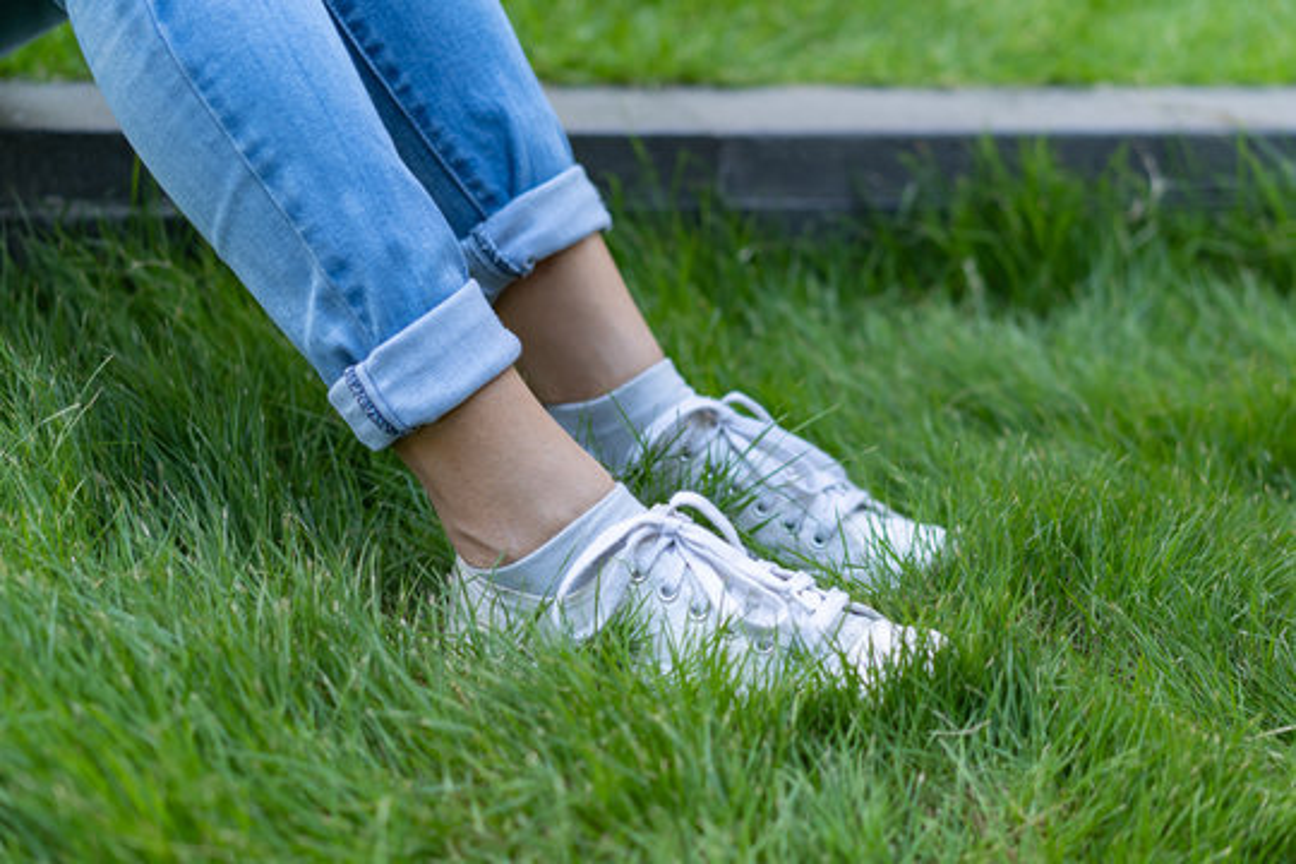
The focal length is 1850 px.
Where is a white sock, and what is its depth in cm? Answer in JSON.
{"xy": [562, 546], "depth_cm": 96.4}
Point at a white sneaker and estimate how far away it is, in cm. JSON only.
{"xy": [694, 603], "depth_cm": 96.3}
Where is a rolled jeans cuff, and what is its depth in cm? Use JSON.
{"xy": [426, 370], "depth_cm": 92.4}
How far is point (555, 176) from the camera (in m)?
1.073
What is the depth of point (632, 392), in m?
1.107
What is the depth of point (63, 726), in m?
0.820
